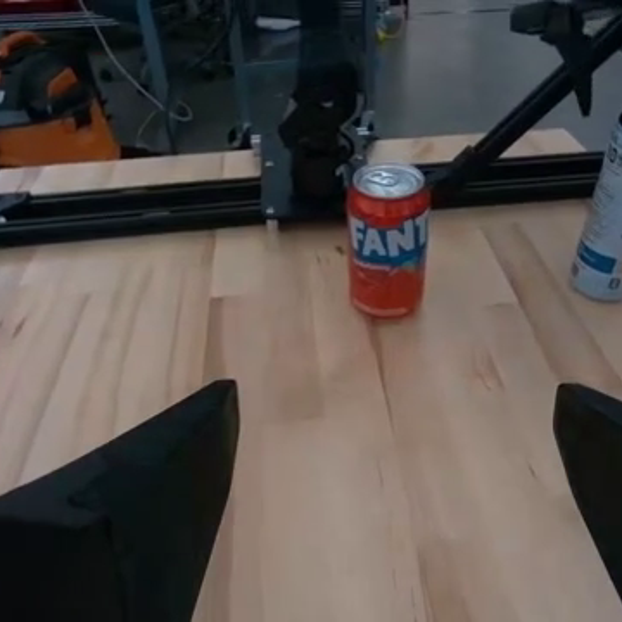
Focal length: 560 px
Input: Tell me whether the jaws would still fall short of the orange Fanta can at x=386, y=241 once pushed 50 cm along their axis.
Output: No.
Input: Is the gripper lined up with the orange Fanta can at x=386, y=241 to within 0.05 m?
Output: Yes.
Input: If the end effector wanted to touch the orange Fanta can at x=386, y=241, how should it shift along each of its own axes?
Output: 0.7 cm right; 3.6 cm down; 32.5 cm forward.
